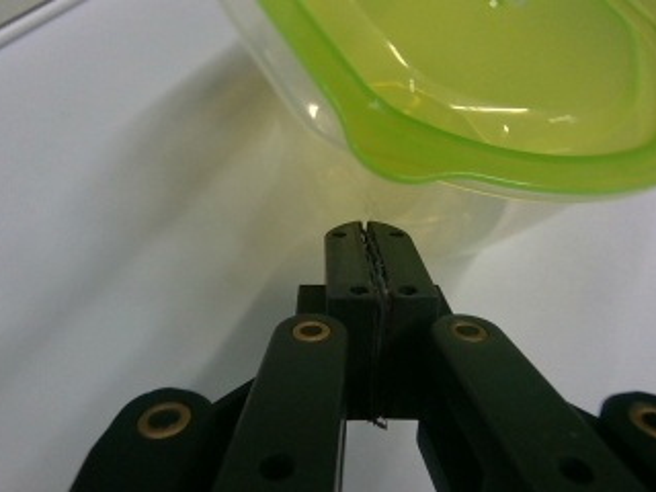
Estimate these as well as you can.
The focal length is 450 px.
depth from camera for the tub located at (503,101)
169 millimeters
Along the viewing direction, how far away is pixel (212,70)?
153 millimeters
Estimate how far the tub located at (503,101) lies from pixel (411,474) in the physical scene.
135 millimeters
Can you tell how far pixel (411,474) is from the camera?
105 millimeters
What's the spatial distance between pixel (212,70) and pixel (162,121)?
28 millimeters
What's the distance to pixel (458,232) from the camera position?
130 millimeters
